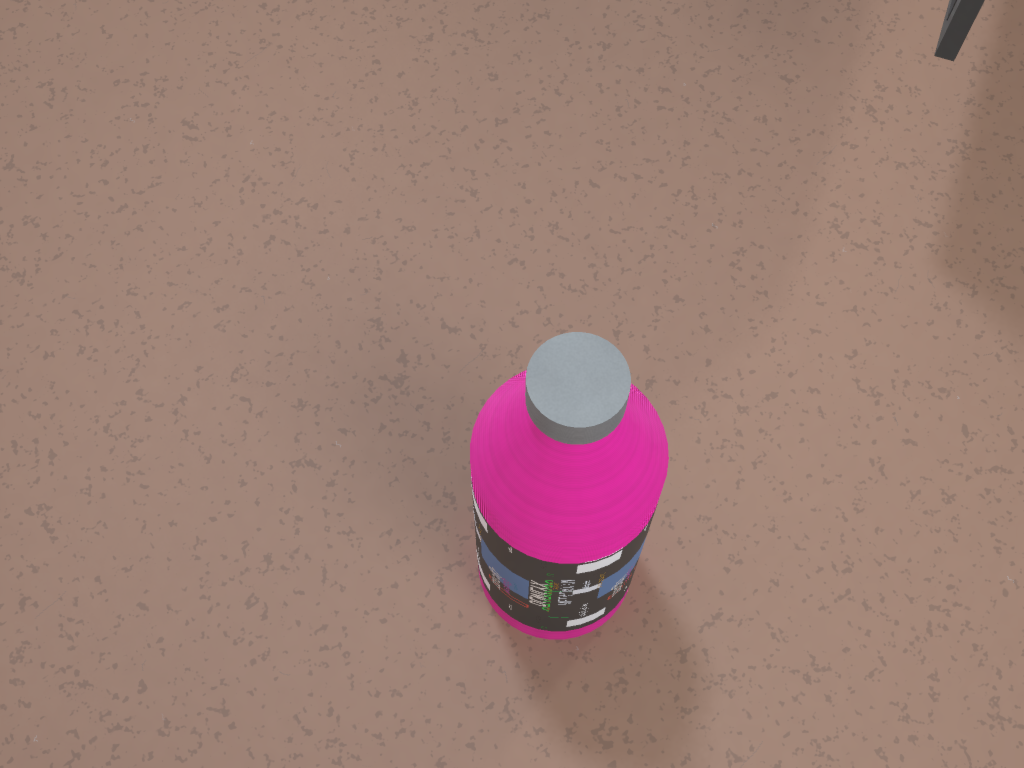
Work out how far point (425,725) is from the camera's viewpoint. Tell me briefly.
0.492 metres, roughly.

For this image, determine the depth of the bottle located at (565,487). Tell me briefly.
Approximately 0.373 metres.

Guess how far point (646,319) is from the lens. Tell me briefly.
I'd say 0.568 metres.

what is distance between point (505,487) and the bottle located at (565,487)
Tell me briefly.
I'd say 0.022 metres.

